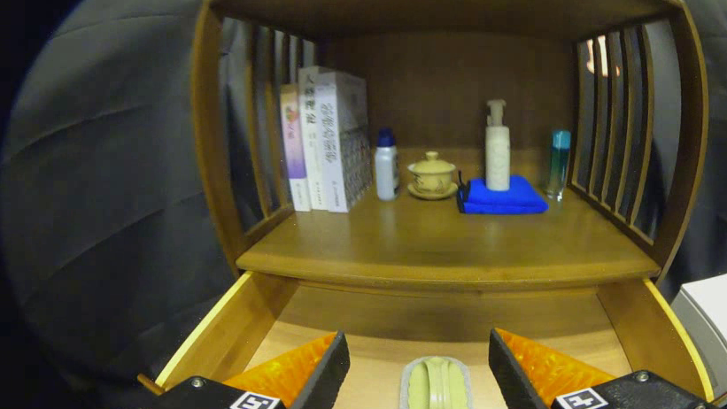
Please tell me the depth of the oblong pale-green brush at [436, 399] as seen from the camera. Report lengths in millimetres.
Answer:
Roughly 200 mm
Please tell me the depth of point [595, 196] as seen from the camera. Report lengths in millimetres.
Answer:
Roughly 399 mm
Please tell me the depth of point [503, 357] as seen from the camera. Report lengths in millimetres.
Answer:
Roughly 104 mm
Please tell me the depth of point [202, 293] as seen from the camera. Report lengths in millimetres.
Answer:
Roughly 851 mm
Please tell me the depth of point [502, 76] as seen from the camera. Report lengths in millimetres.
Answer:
Roughly 470 mm
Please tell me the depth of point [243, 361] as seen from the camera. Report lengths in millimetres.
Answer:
Roughly 288 mm
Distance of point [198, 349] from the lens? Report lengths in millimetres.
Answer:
Roughly 229 mm
